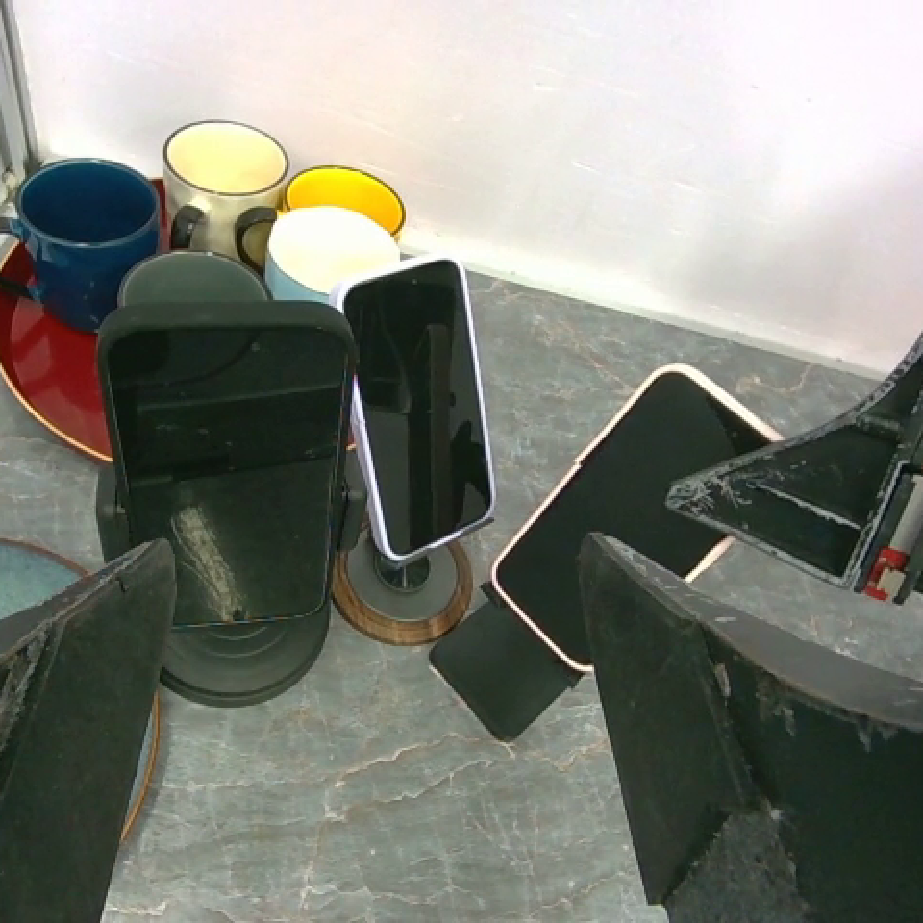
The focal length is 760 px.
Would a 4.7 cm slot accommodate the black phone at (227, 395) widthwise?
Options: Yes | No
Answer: No
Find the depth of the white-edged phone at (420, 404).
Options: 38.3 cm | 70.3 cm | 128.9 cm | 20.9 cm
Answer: 38.3 cm
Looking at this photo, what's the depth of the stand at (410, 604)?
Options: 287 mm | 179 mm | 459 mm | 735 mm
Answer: 459 mm
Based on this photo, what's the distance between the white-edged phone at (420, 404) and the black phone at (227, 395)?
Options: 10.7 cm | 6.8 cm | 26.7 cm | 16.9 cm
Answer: 16.9 cm
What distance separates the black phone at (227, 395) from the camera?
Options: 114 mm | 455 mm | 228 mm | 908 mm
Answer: 228 mm
